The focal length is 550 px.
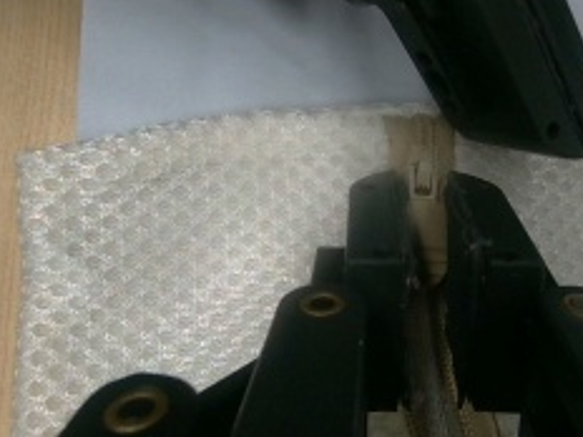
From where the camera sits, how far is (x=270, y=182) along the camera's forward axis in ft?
0.367

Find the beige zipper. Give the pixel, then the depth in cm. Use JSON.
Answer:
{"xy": [420, 151], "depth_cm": 10.0}

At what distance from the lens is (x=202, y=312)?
119 millimetres

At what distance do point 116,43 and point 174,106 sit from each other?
0.020 meters

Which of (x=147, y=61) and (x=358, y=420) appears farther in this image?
(x=147, y=61)

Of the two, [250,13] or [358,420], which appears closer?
[358,420]

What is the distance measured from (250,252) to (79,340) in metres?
0.039

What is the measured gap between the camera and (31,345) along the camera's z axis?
0.124 m

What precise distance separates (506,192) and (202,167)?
0.215ft

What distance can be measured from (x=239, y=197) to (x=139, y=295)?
2.9 cm

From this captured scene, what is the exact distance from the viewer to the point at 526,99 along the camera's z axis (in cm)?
8.2

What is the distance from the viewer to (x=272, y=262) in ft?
0.373

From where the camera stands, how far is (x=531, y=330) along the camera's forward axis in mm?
67

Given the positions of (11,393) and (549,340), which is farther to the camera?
(11,393)

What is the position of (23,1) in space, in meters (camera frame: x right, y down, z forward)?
(-0.071, -0.058, 0.153)

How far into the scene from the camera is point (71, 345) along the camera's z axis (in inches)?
4.76

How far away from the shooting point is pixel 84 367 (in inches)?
4.72

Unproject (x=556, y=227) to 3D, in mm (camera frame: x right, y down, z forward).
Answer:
(56, 2, 109)
